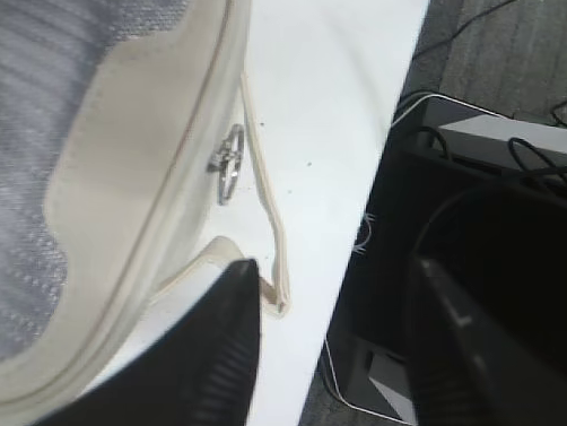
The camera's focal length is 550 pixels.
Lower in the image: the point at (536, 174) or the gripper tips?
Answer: The gripper tips
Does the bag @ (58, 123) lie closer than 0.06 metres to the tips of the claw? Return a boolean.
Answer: False
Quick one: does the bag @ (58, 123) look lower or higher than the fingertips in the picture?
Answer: Higher
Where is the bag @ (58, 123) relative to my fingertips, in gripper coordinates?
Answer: 0.073 metres to the left, 0.029 metres up, 0.042 metres forward
